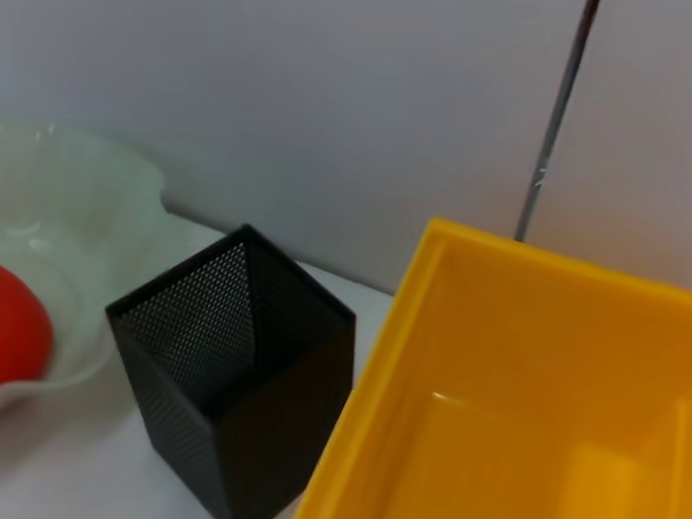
Q1. From this vantage point, how far off is point [552, 282]? I need it in centimetres.
A1. 31.2 centimetres.

Q2. Estimate depth: point [123, 442]. I need it in centimetres.
A2. 36.3 centimetres.

Q3. Check which of point [496, 196] and point [674, 346] is farther from the camera.
A3. Point [496, 196].

Q4. From where this photo was taken, how far away is the pen holder at [235, 376]? I need it in centimetres.
A4. 37.5 centimetres.

Q5. Estimate how far point [123, 442] lies from the pen holder at [235, 376] in the physical scene. I need it in centimetres.
A5. 6.3 centimetres.

Q6. depth of point [39, 484]
I need it in centimetres.
A6. 34.7 centimetres.

